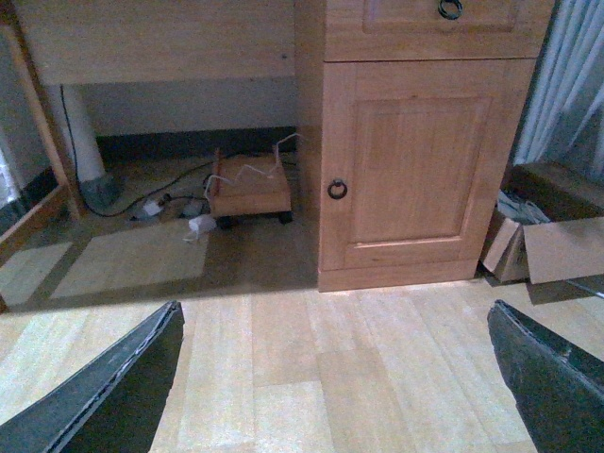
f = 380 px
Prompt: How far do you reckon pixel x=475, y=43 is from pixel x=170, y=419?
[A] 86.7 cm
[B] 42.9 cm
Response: [A] 86.7 cm

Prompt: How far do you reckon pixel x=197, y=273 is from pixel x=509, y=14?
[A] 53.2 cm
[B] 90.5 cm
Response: [B] 90.5 cm

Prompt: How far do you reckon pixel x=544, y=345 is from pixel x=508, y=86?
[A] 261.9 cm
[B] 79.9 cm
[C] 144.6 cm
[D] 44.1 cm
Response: [B] 79.9 cm

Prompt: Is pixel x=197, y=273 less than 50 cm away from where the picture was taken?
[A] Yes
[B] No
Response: [B] No

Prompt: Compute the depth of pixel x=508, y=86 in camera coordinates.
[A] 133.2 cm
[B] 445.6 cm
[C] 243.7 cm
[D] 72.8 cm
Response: [D] 72.8 cm

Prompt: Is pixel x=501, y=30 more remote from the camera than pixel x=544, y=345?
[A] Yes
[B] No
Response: [A] Yes

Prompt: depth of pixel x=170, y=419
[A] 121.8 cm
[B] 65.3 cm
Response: [B] 65.3 cm

